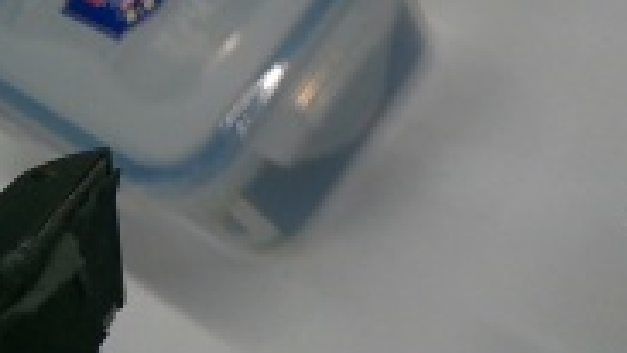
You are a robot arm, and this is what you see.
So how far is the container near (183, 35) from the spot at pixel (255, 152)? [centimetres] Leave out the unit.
3.7

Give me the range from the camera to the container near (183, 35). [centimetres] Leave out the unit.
17.2

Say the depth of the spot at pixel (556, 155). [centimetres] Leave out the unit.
17.4

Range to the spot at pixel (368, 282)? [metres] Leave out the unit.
0.179

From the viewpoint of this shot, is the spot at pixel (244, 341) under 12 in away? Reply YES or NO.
YES.

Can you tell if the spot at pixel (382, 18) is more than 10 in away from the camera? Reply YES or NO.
NO.

